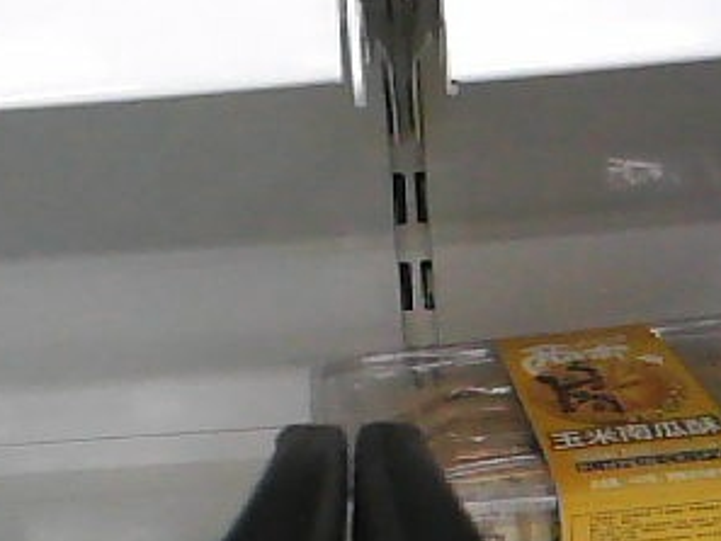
**Work out which of the point at (x=612, y=95) and the snack box at (x=646, y=496) is closer to the camera.
a. the point at (x=612, y=95)
b. the snack box at (x=646, y=496)**
b

**Let me know the depth of the point at (x=396, y=282).
a. 14.0 in
b. 44.7 in
c. 79.9 in
d. 25.0 in**
d

**Can you tell how far the point at (x=333, y=454) is from the camera?
a. 4.3 in
b. 2.8 in**
a

**What's the distance from my viewpoint to the point at (x=705, y=127)?
a. 23.7 in
b. 6.9 in
c. 12.8 in
d. 43.9 in**
a

